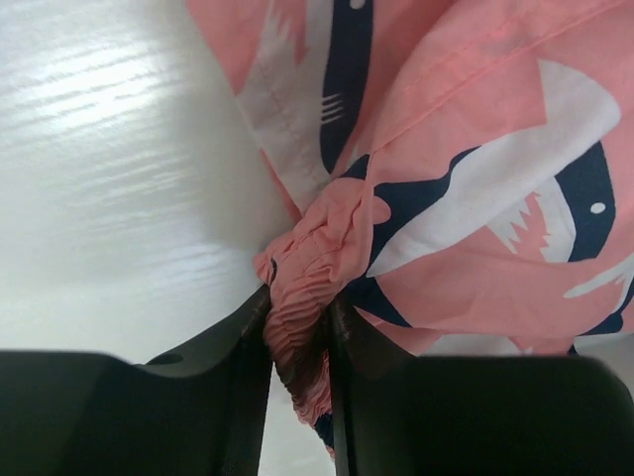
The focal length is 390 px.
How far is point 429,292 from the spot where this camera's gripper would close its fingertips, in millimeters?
54

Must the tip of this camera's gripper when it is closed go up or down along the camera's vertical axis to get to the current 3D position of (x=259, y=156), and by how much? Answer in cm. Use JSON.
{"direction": "up", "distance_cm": 4.6}

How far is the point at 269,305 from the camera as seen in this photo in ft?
0.402

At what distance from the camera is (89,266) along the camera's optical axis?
145 mm

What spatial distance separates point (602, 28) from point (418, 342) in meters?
0.129

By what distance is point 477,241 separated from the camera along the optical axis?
155 millimetres

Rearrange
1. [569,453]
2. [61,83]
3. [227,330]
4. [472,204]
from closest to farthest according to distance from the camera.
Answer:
[569,453] < [227,330] < [61,83] < [472,204]

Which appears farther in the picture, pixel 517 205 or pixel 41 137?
pixel 517 205

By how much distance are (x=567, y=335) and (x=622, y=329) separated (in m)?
0.035

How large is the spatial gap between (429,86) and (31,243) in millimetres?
146

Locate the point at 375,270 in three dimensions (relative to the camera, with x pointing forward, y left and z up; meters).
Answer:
(0.148, -0.023, -0.011)

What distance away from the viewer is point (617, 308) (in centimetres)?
18.1

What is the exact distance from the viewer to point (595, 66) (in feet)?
0.410

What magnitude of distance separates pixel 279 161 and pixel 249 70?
31 millimetres

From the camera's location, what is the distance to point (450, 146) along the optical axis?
12.7cm

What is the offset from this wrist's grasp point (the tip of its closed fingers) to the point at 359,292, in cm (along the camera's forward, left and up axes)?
(0.2, -2.3, -0.4)

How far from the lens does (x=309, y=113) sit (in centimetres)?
12.9

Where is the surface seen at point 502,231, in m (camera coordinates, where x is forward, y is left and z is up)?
(0.155, -0.076, 0.003)

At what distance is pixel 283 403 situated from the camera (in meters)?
0.207

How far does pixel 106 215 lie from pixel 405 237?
107 millimetres

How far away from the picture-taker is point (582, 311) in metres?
0.177

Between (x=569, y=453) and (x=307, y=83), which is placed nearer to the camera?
(x=569, y=453)

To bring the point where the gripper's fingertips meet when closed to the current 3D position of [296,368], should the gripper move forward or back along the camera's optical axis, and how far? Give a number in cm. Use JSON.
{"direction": "back", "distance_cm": 2.2}

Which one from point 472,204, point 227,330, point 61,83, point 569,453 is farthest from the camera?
point 472,204

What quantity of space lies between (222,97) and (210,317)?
0.092m

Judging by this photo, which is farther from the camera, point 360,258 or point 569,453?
point 360,258

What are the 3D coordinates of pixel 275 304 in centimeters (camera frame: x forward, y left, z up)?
(12.6, 1.3, -2.1)
